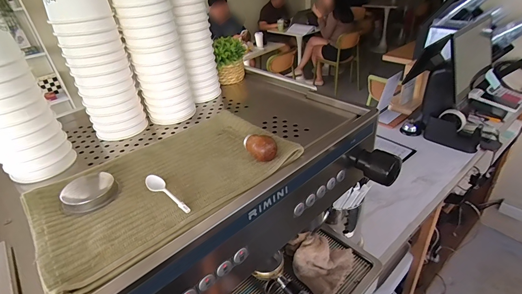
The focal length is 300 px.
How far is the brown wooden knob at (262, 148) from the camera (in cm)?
39.3
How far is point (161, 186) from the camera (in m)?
0.343
